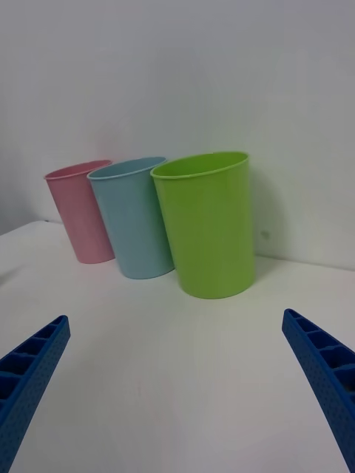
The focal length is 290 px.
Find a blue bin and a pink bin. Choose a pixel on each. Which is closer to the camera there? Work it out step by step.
Blue bin: at (132, 217), depth ≈ 54.7 cm
Pink bin: at (78, 214), depth ≈ 66.0 cm
Compare the depths: 54.7 < 66.0
Closer to the camera: blue bin
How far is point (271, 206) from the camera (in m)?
0.554
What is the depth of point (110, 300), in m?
0.565
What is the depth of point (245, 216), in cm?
46.5
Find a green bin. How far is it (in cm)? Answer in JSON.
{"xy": [211, 225], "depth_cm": 44.7}
